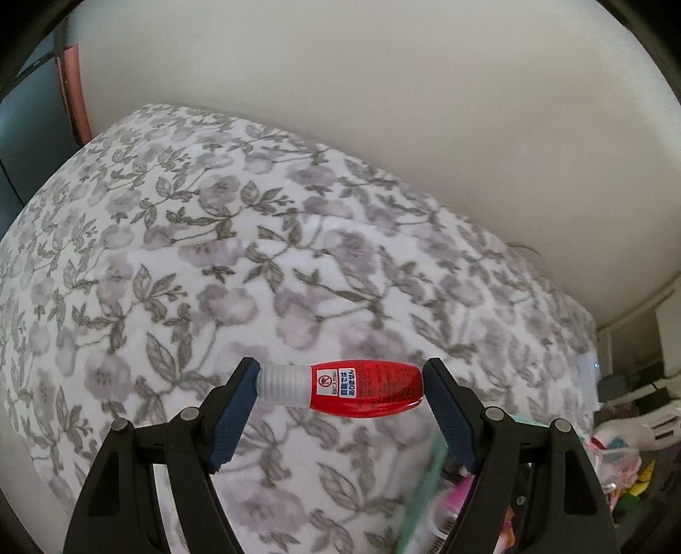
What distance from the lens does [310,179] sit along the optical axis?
1.191 feet

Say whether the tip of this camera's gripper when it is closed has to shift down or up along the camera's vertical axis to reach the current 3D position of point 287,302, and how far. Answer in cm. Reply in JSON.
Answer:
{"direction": "up", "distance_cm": 2.5}

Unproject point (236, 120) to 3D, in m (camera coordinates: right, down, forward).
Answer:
(-0.209, -0.348, 0.416)

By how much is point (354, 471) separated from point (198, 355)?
0.614 feet

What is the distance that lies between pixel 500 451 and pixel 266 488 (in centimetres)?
21.7

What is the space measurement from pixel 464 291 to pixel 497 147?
0.243 meters

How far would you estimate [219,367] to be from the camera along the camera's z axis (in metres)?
0.225

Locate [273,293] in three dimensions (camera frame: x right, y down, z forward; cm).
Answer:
(-6.9, 0.1, 27.0)

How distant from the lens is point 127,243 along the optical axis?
0.257 metres

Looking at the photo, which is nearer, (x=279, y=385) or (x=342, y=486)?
(x=279, y=385)

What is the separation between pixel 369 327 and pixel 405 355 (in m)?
0.049

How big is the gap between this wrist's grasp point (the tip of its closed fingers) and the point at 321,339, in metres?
0.131

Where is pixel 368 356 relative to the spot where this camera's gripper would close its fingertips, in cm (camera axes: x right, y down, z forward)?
(3.0, 3.0, 13.0)

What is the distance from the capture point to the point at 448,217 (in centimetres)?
38.7

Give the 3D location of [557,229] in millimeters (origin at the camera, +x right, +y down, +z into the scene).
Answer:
(403, -116, 349)

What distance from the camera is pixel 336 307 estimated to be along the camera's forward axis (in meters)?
0.271

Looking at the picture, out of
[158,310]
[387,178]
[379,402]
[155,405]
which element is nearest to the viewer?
[379,402]

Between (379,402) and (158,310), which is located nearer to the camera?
(379,402)

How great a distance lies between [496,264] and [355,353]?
0.281 meters

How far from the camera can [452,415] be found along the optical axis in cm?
7.5

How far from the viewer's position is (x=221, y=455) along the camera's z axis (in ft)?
0.199

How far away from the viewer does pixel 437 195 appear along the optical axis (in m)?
0.421

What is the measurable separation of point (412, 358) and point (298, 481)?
6.71 inches

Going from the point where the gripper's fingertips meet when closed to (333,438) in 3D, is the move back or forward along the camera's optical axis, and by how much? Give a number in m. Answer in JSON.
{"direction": "forward", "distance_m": 0.087}

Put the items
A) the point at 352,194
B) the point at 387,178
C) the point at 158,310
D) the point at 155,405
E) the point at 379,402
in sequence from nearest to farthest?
the point at 379,402, the point at 155,405, the point at 158,310, the point at 352,194, the point at 387,178

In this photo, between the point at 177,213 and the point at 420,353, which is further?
the point at 177,213

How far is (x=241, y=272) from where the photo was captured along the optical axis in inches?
10.76
